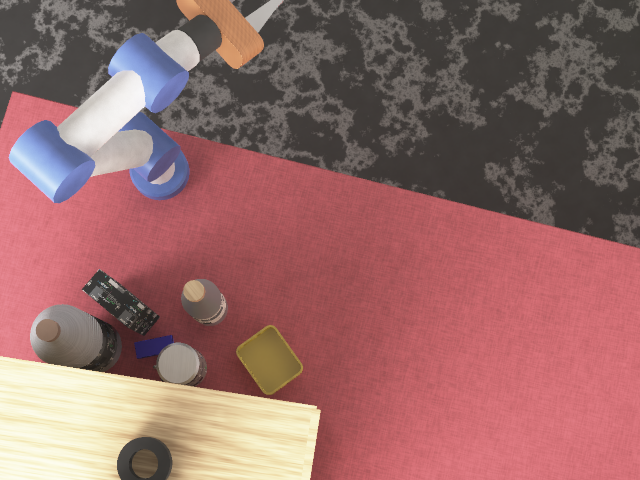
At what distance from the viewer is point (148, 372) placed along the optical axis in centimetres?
170.1

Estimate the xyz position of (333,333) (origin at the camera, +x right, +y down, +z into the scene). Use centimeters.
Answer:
(2.2, 15.5, 171.3)

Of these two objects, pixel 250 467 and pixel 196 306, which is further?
pixel 196 306

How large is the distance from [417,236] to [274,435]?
66.6 centimetres

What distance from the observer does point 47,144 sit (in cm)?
130.8

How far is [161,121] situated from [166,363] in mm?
1115

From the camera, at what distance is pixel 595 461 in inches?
66.07

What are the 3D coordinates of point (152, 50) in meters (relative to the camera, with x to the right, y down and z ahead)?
(-0.223, -0.253, 1.381)

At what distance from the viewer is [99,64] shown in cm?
259.9

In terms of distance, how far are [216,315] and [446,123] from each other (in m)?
1.142

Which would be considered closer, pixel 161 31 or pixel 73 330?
pixel 73 330

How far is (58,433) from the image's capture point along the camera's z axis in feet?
3.780

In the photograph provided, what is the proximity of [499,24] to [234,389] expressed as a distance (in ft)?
4.443

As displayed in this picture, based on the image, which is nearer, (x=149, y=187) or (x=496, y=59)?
(x=149, y=187)

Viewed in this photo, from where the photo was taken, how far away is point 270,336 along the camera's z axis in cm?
170.9

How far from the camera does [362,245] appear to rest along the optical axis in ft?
5.705

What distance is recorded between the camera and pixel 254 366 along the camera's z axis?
66.92 inches
